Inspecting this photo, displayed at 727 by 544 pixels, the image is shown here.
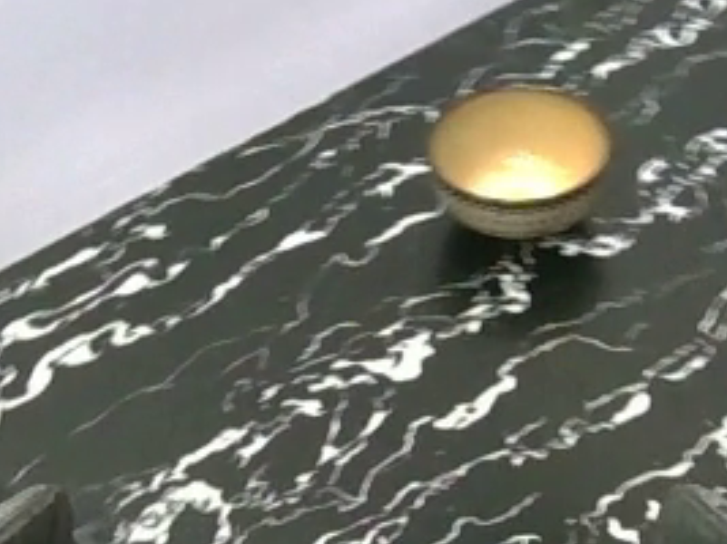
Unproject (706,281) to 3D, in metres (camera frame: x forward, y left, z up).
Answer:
(0.628, -0.202, -0.006)

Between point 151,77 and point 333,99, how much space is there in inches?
5.23

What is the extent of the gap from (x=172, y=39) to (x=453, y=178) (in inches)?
9.28

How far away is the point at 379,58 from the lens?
0.834 metres

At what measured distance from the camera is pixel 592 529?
20.55 inches

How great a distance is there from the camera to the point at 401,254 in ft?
2.212

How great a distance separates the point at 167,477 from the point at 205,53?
1.072ft

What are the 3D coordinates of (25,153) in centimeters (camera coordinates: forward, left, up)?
(72.3, 22.6, 7.8)

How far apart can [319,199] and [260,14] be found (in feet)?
0.499

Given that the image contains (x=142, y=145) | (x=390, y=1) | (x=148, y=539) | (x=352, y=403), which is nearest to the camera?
(x=148, y=539)

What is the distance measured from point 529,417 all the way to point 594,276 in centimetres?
11.3

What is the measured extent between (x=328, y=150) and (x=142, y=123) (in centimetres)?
13.3

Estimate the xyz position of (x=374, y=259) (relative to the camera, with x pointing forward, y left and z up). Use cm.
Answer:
(67.3, -0.7, 0.7)

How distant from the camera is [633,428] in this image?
56.1 cm

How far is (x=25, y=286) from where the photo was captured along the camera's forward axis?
0.694 meters

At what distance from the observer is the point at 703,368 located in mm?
584

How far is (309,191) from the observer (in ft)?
2.379

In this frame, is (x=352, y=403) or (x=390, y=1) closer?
(x=352, y=403)

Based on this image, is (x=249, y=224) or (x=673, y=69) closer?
(x=249, y=224)

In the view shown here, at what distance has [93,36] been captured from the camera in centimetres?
70.9

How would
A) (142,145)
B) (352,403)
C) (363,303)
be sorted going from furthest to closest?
(142,145) > (363,303) > (352,403)

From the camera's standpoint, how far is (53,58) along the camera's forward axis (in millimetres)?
700

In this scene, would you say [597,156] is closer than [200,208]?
Yes
